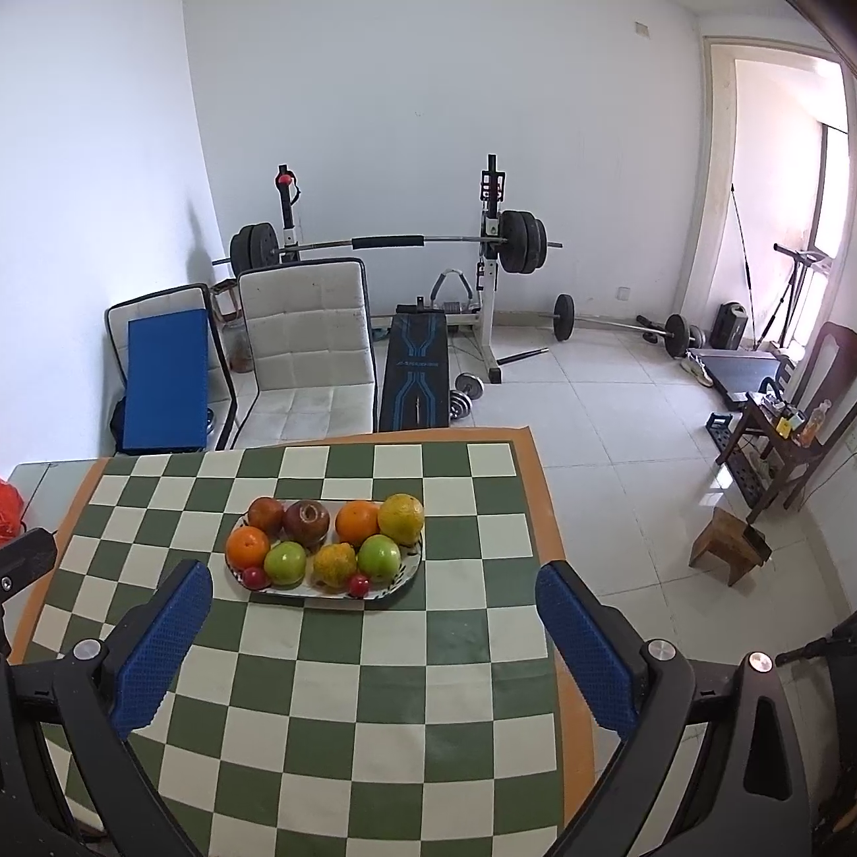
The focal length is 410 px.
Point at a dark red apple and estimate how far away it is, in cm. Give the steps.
Pixel: (307, 522)
Opposite edges: (287, 508), (326, 533)
Size in pixels = sqrt((326 - 287)^2 + (533 - 508)^2) = 46 px
Real size ≈ 6.2 cm
Depth = focal length * real size / size in pixels = 410 * 6.2 / 46 = 55.3 cm
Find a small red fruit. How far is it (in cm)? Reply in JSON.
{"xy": [358, 584], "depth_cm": 47.6}
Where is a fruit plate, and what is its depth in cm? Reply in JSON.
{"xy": [409, 554], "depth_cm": 52.6}
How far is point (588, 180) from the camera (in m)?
1.683
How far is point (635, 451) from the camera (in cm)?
157.5
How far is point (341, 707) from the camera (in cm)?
40.6
